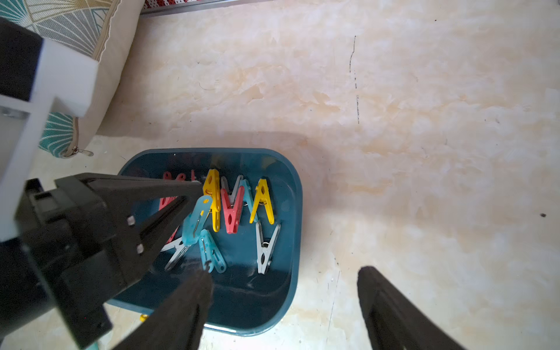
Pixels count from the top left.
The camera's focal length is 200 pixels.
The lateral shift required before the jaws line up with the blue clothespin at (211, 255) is 88 mm left.
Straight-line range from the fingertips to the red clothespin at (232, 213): 160 mm.
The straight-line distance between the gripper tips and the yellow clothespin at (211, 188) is 192 mm.
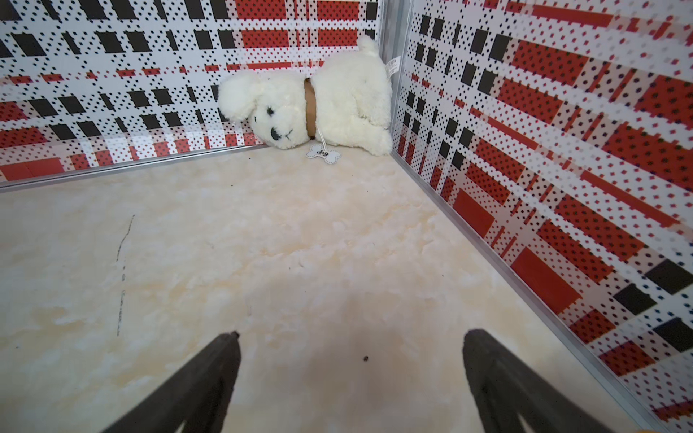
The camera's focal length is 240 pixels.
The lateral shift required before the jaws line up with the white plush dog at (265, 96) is 125 mm left.
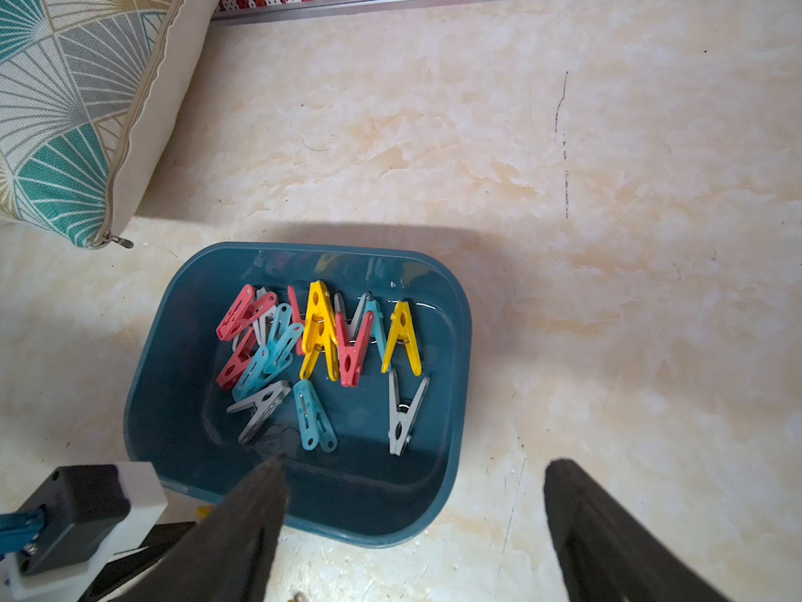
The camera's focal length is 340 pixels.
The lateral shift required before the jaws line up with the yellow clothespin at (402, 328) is 7 mm left.
